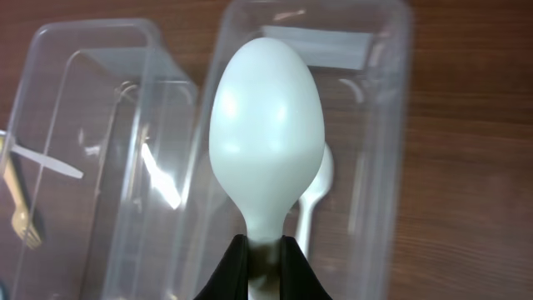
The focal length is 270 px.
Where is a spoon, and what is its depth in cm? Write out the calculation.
Location: (267, 117)
Opposite edges: (212, 168), (318, 168)
Apparent span = 318 - 212 = 106 px
Physical span: about 3.5 cm
Distance = focal length * physical span / apparent span = 270 * 3.5 / 106 = 8.9 cm
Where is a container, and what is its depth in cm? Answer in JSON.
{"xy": [139, 223], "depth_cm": 29.4}
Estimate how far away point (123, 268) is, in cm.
28.9
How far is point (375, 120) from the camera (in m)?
0.263
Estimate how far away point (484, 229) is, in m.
0.228
